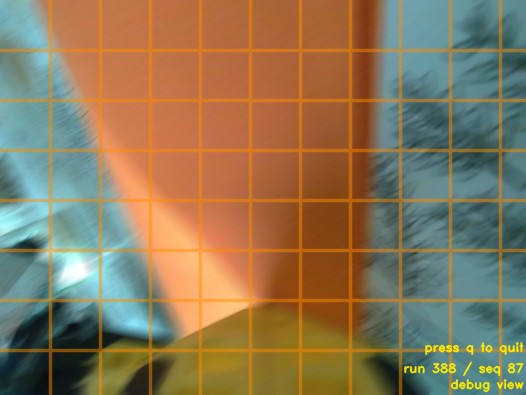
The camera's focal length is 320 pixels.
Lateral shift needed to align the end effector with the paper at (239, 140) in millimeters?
7 mm left
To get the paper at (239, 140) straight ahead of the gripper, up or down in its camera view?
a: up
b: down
a
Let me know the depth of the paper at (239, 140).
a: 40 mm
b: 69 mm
b
